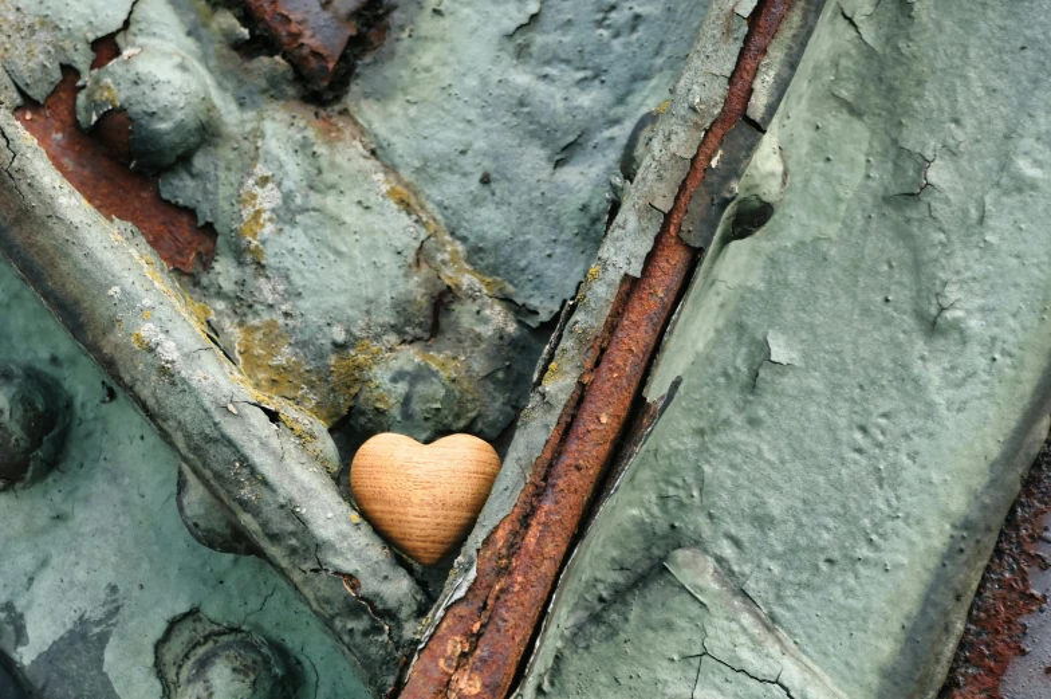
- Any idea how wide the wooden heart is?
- 3.8 centimetres
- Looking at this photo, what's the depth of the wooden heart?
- 42.6 centimetres
